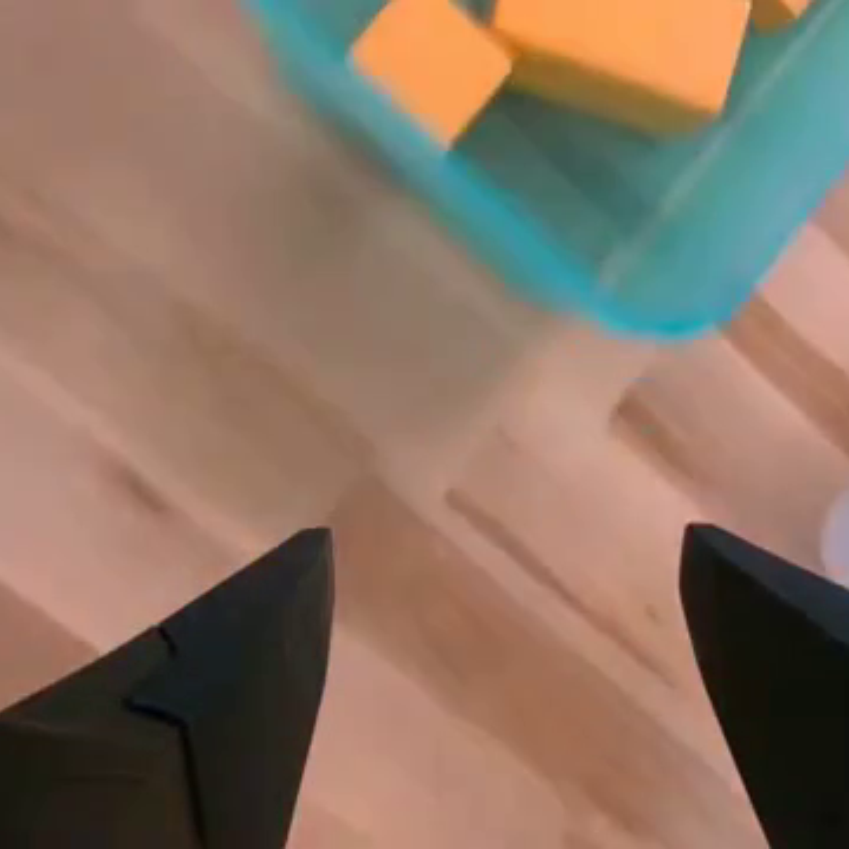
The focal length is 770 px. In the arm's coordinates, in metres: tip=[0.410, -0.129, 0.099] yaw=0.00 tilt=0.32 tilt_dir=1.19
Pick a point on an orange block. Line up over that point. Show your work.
Orange block: at (425, 50)
Spot straight below the gripper: (435, 468)
Error right in the picture: about -0.007 m
Error up in the picture: about 0.100 m
Picture right, in the arm's axes = (cos(yaw), sin(yaw)) = (cos(0.00), sin(0.00)) = (1.000, 0.000)
Picture up, in the arm's axes = (-sin(yaw), cos(yaw)) = (0.000, 1.000)
Move = error right * picture right + error up * picture up = -0.007 * (1.000, 0.000) + 0.100 * (0.000, 1.000) = (-0.007, 0.100) m
Target = tip + move = (0.410, -0.129) + (-0.007, 0.100) = (0.403, -0.029) m
Length of the move = sqrt((-0.007)^2 + 0.100^2) = 0.100 m
Lined up before the move (within 0.02 m)? 0.100 >= 0.02, so no
